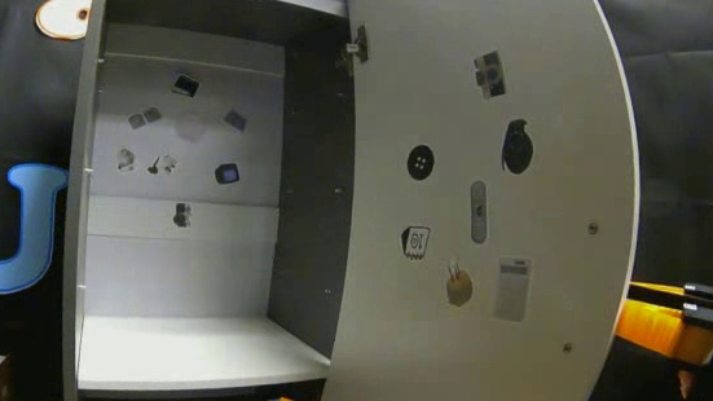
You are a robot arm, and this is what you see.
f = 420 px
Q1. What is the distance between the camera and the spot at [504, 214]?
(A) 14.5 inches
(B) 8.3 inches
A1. (A) 14.5 inches

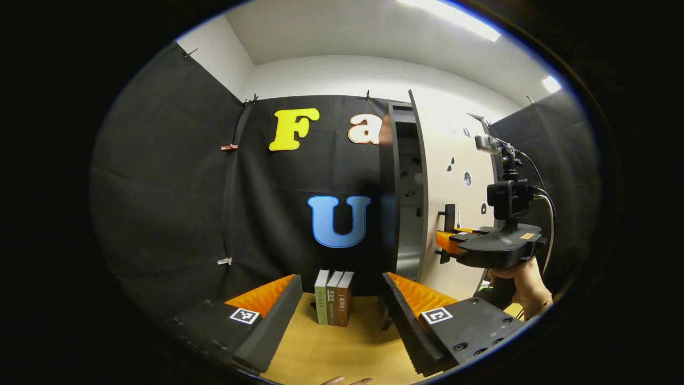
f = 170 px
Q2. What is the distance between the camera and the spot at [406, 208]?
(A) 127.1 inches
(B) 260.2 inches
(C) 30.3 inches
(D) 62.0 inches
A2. (C) 30.3 inches

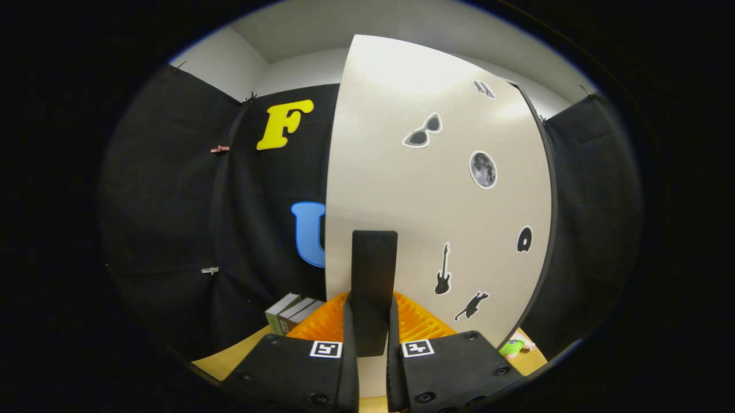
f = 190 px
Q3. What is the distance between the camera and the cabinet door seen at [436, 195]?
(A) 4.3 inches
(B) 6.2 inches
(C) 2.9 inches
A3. (B) 6.2 inches

